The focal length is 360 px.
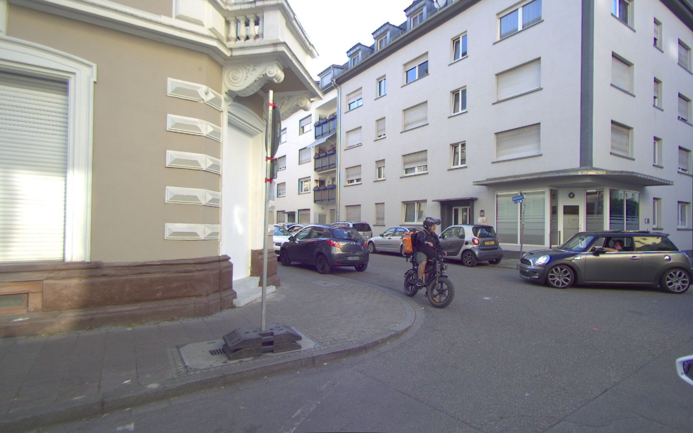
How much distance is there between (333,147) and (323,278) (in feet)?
66.8

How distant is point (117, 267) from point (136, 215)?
2.47 ft

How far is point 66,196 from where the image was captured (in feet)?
15.9

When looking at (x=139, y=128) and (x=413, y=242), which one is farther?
(x=413, y=242)

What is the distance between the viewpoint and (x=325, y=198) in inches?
1176

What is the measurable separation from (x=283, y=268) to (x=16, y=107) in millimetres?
7398

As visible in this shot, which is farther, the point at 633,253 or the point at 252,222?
the point at 633,253

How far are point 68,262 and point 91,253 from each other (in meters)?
0.27

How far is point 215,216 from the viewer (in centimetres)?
616

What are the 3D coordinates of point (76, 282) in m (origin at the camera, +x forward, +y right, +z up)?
(4.73, -3.63, -0.81)

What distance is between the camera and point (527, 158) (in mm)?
15378

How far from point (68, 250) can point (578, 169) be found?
15116mm

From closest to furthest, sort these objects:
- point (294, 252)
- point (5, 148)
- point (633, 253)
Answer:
point (5, 148)
point (633, 253)
point (294, 252)

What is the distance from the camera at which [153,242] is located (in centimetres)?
536

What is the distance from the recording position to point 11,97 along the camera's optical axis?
4.71 meters

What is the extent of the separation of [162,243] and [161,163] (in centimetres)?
117

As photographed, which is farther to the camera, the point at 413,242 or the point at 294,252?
the point at 294,252

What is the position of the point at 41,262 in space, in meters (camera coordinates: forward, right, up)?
(4.64, -4.01, -0.55)

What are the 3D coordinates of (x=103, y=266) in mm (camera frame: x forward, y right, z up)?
(4980, -3437, -642)

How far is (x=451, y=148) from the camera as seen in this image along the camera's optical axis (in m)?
19.2

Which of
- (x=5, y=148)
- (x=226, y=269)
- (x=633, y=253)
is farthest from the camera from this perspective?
(x=633, y=253)

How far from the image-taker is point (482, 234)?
13435 millimetres

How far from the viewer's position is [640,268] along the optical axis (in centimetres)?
844
